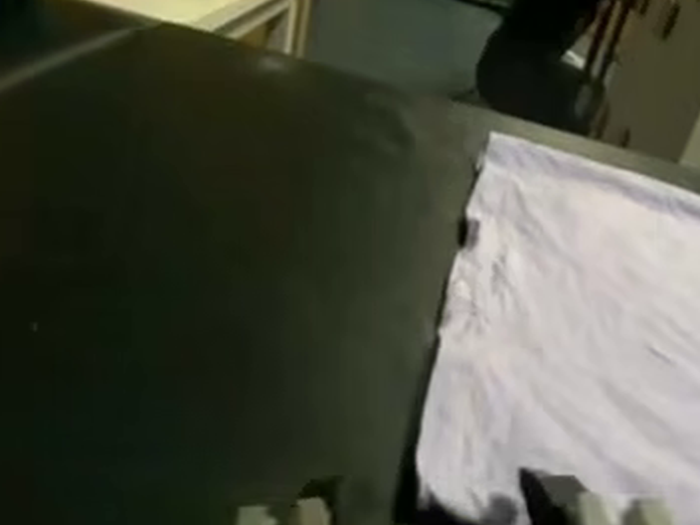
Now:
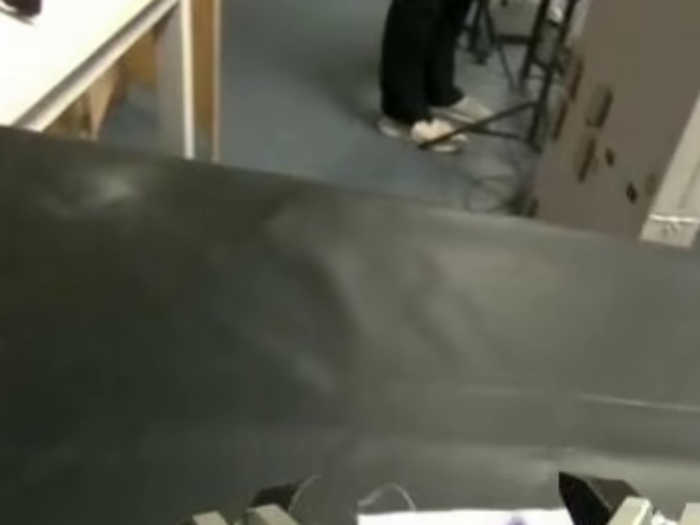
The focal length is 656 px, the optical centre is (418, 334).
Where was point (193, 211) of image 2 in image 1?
[312, 83]
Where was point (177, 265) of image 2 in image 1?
[305, 100]
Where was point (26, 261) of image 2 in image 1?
[222, 83]
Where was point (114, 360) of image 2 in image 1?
[274, 124]
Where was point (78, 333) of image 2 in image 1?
[254, 112]
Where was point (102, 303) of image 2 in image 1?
[265, 105]
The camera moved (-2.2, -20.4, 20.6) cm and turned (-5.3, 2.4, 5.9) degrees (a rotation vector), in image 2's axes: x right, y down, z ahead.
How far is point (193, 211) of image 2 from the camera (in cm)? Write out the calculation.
In image 1: (312, 83)
Lens distortion: small
With the camera's turn undone = (312, 83) rotated by (5.3, -2.4, -5.9) degrees = (249, 23)
Parallax in y = 23 − 211 = -188 px
Pixels from centre = 23 − 334 = -311 px
Depth = (focal length × move down − pixels from centre × move ahead) / parallax = (656 × (-20.4) − (-311) × 20.6) / (-188) = (-13382.4 − (-6406.6)) / (-188) = -6975.8 / (-188) = 37.1 cm
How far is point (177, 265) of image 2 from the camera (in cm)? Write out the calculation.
In image 1: (305, 100)
Lens distortion: small
With the camera's turn undone = (305, 100) rotated by (5.3, -2.4, -5.9) degrees = (244, 42)
Parallax in y = 42 − 265 = -223 px
Pixels from centre = 42 − 334 = -292 px
Depth = (focal length × move down − pixels from centre × move ahead) / parallax = (656 × (-20.4) − (-292) × 20.6) / (-223) = (-13382.4 − (-6015.2)) / (-223) = -7367.2 / (-223) = 33.0 cm
